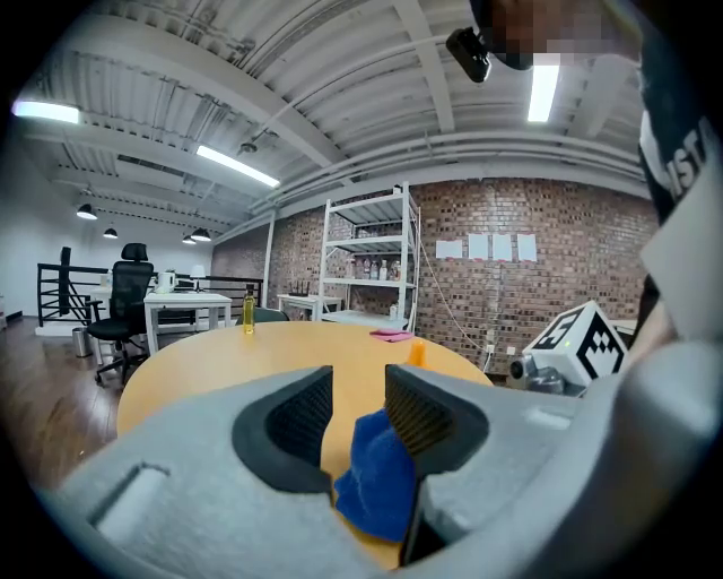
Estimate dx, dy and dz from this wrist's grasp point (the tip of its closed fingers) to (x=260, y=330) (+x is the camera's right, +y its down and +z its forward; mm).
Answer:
(-456, 149, 576)

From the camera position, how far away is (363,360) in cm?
51.3

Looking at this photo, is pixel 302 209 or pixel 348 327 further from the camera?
pixel 302 209

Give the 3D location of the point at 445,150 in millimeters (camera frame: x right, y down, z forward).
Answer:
(955, -1519, 1517)

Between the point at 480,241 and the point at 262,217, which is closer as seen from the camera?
the point at 480,241

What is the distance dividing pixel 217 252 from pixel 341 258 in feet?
18.061

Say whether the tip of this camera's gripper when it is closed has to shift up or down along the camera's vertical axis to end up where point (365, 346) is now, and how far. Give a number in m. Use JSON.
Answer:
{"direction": "down", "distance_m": 0.181}

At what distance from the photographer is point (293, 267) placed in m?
3.136

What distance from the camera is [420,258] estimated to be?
1.995 metres

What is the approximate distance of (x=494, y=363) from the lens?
152.1cm

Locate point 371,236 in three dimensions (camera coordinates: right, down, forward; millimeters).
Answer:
(142, -682, 2342)

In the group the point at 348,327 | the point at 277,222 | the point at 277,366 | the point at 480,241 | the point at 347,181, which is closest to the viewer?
the point at 277,366

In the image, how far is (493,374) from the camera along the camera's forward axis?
1513 millimetres

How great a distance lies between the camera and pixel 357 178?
2506 millimetres

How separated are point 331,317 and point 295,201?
2.706 m

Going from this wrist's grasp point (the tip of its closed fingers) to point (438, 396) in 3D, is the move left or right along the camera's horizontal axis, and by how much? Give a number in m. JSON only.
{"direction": "right", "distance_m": 0.029}

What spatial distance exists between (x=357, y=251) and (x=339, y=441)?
226.3cm

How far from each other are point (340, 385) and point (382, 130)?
104.39 inches

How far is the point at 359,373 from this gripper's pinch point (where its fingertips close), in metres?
0.369

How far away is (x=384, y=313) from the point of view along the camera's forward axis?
2213 mm

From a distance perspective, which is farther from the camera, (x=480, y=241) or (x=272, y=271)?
(x=272, y=271)

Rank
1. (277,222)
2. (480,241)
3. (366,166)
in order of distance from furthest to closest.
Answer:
(277,222), (366,166), (480,241)

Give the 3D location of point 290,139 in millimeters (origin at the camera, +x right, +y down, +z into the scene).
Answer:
(-818, -1705, 1555)

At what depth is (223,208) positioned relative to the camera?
3.544 meters

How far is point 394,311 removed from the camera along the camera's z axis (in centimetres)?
173.6

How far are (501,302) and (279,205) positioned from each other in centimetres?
428.3

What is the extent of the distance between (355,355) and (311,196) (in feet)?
10.690
